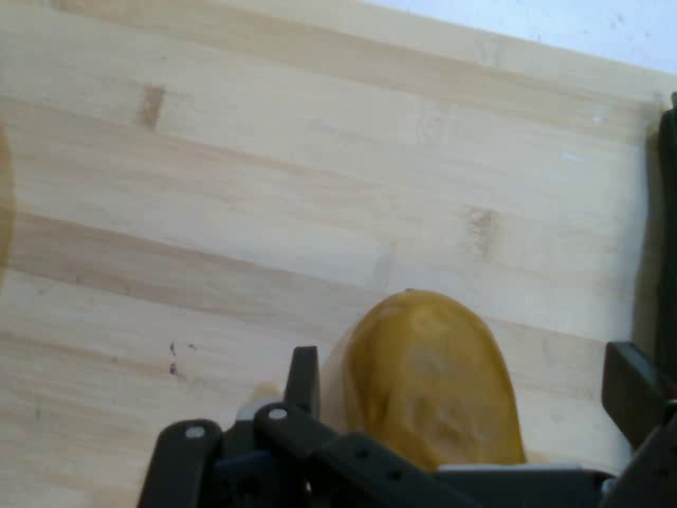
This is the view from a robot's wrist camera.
Out of the spot at (191, 355) and the potato seen at (430, 375), which is closer in? Answer in a sentence. -> It looks like the potato seen at (430, 375) is nearer.
Please determine how far apart the spot at (272, 137) and the potato seen at (430, 375) are. Answer in a sentence. -> It comes to 13 cm.
Please report the distance between the lens and the spot at (571, 196). Tell me briefly. -> 28 cm or so.
What distance separates the spot at (177, 431) from the camera? Tell me briefly. -> Roughly 12 cm.
Tell me the distance from the viewpoint to the spot at (296, 152). Tell me briefly. -> Close to 28 cm.
Would the spot at (382, 159) be more than 20 cm from the camera in this shot? -> yes
please estimate depth for the spot at (235, 221)
Tell me briefly. -> 26 cm from the camera.
So how far away from us is the spot at (272, 137) in this picture? Tell me briefly. -> 28 cm.
